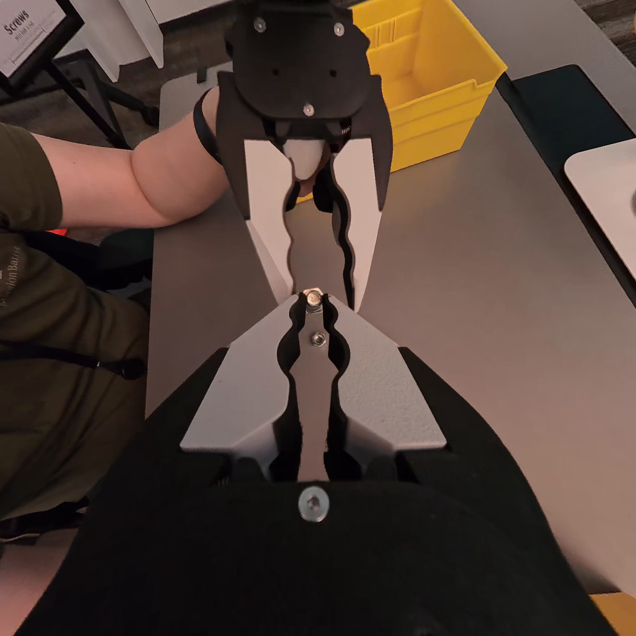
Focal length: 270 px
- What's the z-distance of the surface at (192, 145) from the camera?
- 29.7 centimeters, roughly.
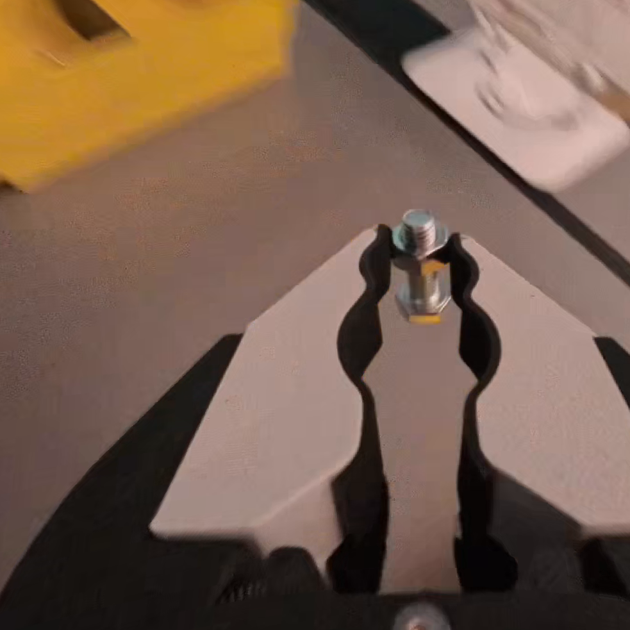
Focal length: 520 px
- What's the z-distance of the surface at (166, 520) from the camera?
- 7.2 centimeters, roughly.
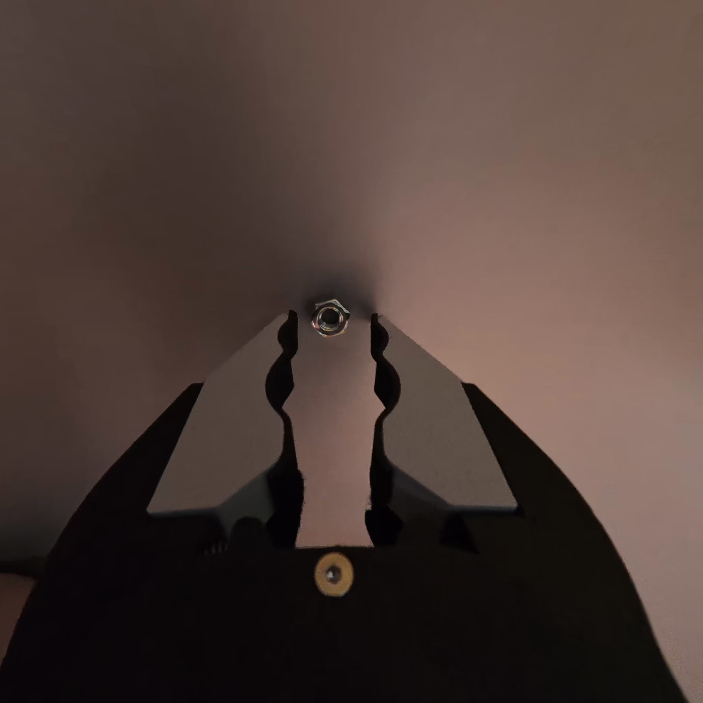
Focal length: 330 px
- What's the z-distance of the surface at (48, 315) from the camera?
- 15.3 centimeters, roughly.
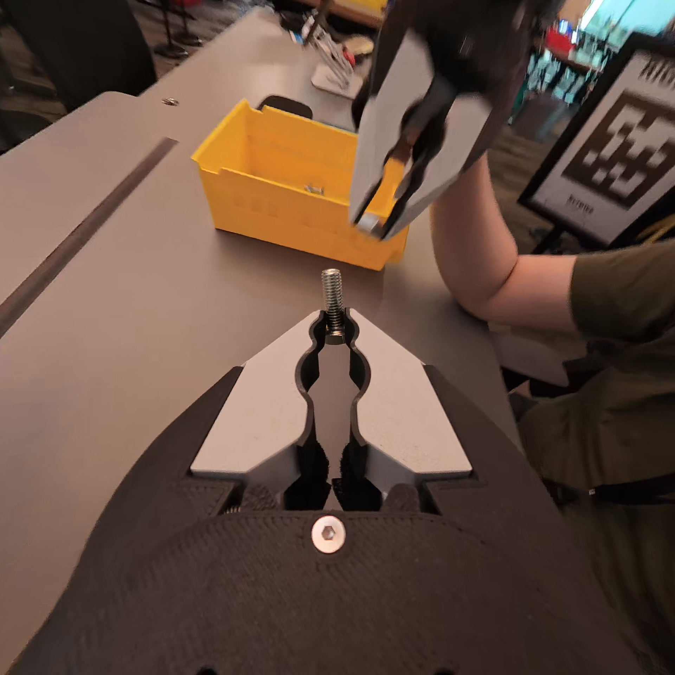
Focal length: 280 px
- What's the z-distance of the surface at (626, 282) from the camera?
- 31.4 centimeters, roughly.
